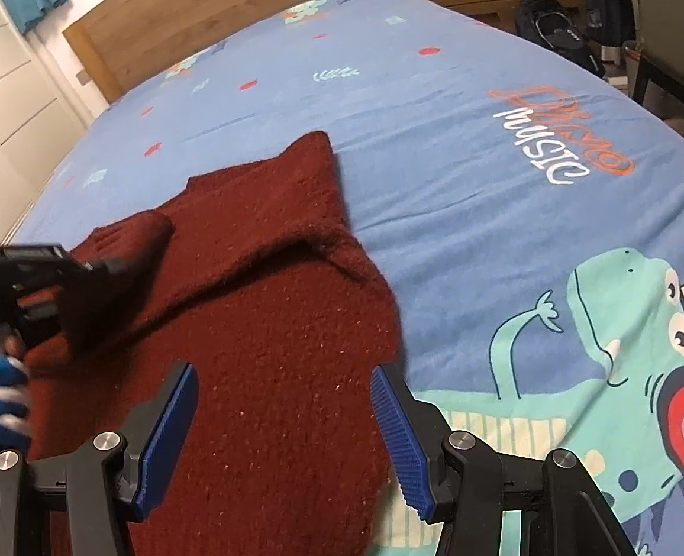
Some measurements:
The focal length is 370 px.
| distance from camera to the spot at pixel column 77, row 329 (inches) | 9.8 |
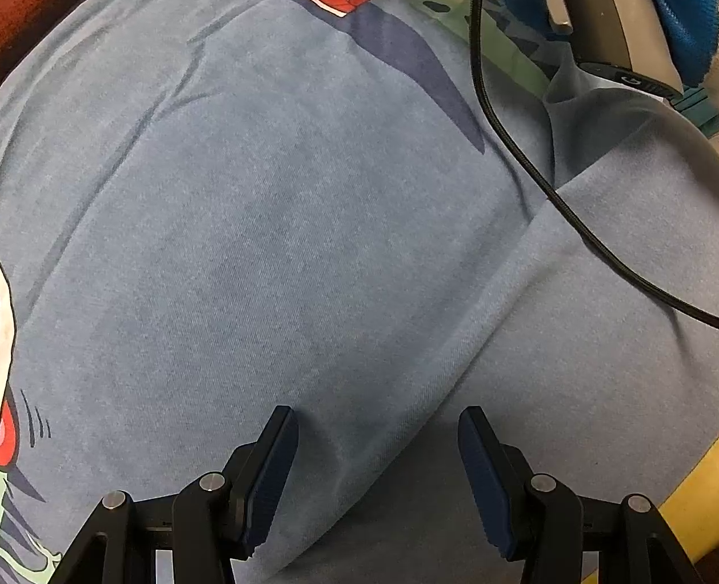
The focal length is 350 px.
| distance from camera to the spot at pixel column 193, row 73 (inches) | 9.1 |
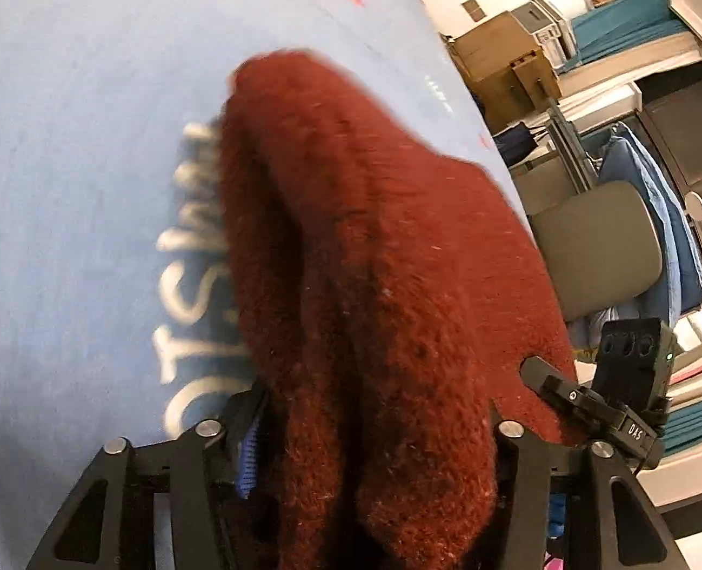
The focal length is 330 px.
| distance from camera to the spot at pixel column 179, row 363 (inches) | 4.5 |
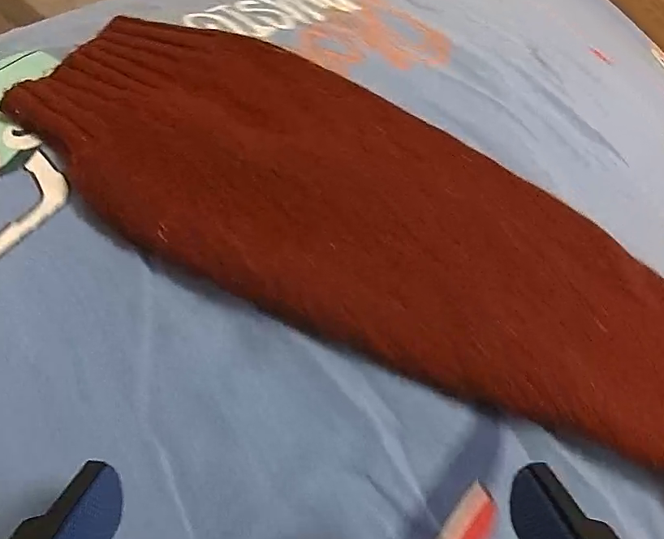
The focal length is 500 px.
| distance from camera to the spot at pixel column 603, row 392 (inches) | 7.6 |
